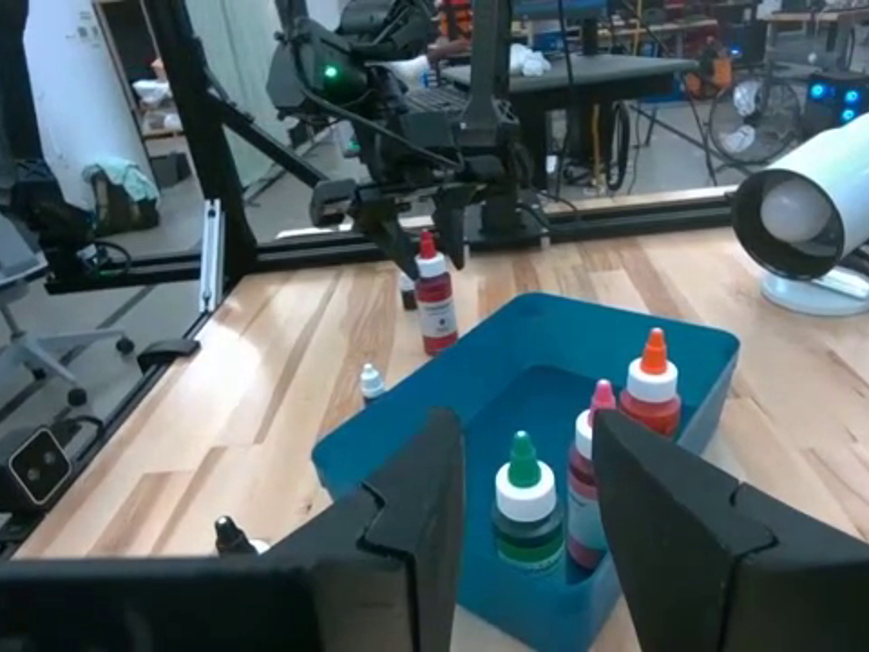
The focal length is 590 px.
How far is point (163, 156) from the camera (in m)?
4.949
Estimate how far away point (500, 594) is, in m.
0.285
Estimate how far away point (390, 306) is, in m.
0.679
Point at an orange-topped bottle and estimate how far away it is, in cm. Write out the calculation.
Location: (649, 397)
Edge pixels: (627, 382), (678, 382)
Size in the image = 678 - 627 = 51 px
Physical size ≈ 2.7 cm
Distance from the camera = focal length * physical size / size in the image = 590 * 2.7 / 51 = 31.2 cm
